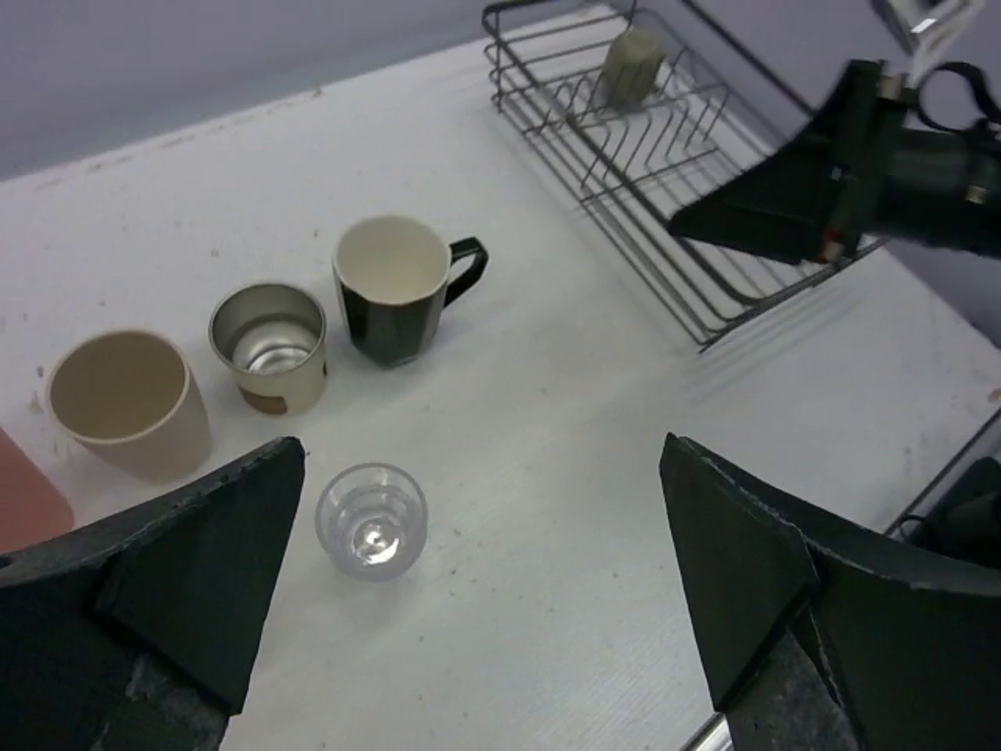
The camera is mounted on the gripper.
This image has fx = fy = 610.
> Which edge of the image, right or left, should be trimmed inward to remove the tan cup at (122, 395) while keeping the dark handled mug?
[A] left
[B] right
A
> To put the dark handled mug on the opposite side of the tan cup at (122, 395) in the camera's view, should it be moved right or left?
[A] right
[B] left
B
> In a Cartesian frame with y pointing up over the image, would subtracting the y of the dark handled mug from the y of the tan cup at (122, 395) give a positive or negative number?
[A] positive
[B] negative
B
